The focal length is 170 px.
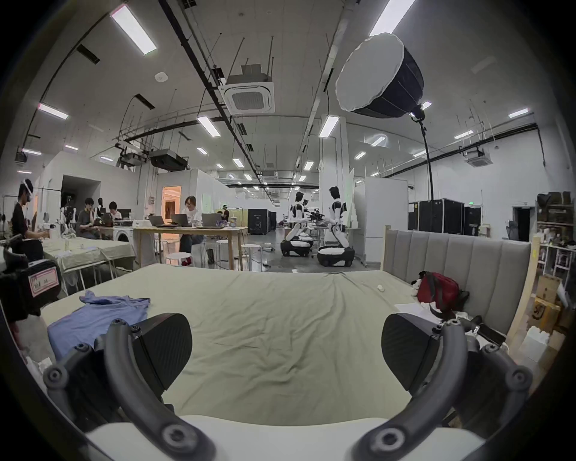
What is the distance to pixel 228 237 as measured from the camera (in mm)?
2060

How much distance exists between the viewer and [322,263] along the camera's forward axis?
322.6cm

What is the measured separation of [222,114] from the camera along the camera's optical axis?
354.5 cm

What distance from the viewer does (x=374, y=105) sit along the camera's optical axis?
893 millimetres

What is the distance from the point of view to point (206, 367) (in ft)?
1.08

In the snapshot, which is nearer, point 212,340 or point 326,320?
point 212,340

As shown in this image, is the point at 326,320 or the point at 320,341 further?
the point at 326,320

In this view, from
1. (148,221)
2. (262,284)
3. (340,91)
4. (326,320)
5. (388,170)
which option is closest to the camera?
(326,320)

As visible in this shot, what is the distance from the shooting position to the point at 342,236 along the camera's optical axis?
3229 mm

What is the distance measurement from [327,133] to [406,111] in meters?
3.92

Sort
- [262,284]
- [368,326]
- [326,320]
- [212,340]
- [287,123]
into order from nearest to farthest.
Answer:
[212,340], [368,326], [326,320], [262,284], [287,123]

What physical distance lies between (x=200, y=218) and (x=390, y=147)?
831.9 cm

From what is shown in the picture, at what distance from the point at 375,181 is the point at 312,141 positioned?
204.06 inches

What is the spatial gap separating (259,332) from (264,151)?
9.33m

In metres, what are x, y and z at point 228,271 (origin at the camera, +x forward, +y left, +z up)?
(1.230, 0.451, -0.313)

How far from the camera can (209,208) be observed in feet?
25.44

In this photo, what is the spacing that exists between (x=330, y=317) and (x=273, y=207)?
829.7 cm

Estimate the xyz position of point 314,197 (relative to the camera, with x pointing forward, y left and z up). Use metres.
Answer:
(8.579, -1.364, 1.727)

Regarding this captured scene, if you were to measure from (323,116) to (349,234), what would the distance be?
15.885 feet

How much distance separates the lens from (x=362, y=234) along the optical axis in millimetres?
3317

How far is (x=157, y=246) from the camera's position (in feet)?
8.54

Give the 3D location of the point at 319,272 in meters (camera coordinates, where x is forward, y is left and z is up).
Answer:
(2.854, -0.541, -0.711)

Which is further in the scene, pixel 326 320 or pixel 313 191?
pixel 313 191
